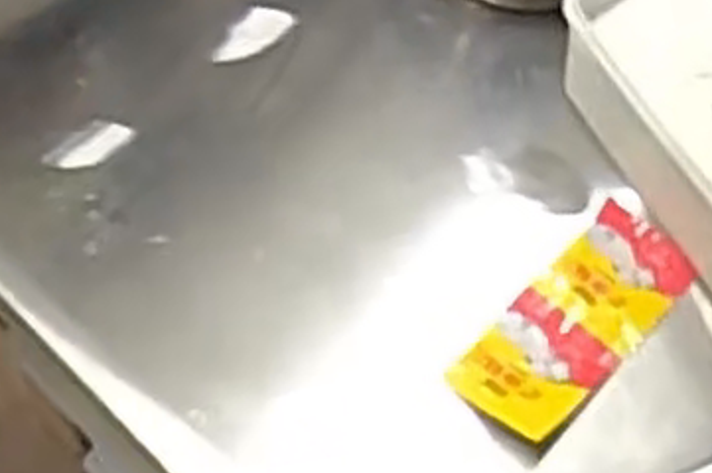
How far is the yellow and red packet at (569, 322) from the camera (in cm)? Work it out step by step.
Edge pixels: (660, 230), (485, 419)
Actual span ~ 13.2 cm
Span in the image = sqrt((660 - 485)**2 + (419 - 230)**2) = 258 px
Focal length ~ 1390 px
Distance = focal length * actual span / span in the image = 1390 * 13.2 / 258 = 71.1 cm
